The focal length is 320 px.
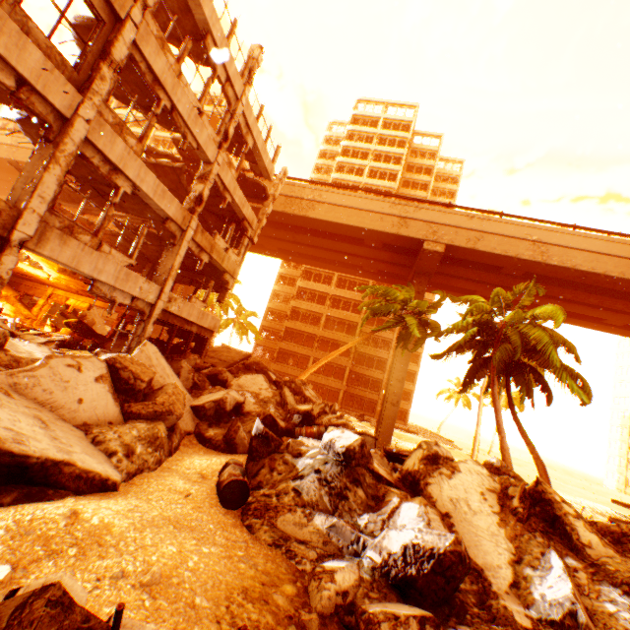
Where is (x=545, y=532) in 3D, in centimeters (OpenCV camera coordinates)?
(414, 389, 564)

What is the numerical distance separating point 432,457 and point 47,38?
12.0m

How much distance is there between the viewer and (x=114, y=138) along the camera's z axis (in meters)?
8.29

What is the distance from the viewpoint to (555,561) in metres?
4.82

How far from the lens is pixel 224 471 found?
591 cm

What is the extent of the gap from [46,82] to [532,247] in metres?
28.3

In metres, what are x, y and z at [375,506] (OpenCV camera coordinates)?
(1.13, 3.57, 5.87)

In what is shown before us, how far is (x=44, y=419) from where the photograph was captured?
16.5ft

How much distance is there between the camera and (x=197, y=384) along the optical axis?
12.3 meters

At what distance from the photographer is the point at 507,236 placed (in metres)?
24.4

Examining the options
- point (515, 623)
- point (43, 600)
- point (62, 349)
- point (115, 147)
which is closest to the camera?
point (43, 600)

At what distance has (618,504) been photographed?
1235 inches

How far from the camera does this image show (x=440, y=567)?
429 cm

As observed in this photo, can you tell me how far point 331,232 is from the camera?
30.6m

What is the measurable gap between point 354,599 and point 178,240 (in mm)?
11612

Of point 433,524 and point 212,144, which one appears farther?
point 212,144

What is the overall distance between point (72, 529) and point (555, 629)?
605 centimetres

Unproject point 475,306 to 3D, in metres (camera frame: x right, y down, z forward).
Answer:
(9.32, -0.48, 18.25)

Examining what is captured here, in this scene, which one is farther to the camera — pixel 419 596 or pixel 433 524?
pixel 433 524

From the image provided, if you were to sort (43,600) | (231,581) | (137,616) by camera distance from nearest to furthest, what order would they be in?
(43,600) < (137,616) < (231,581)

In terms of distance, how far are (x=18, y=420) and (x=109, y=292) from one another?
592 cm

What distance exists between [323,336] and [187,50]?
3444 centimetres
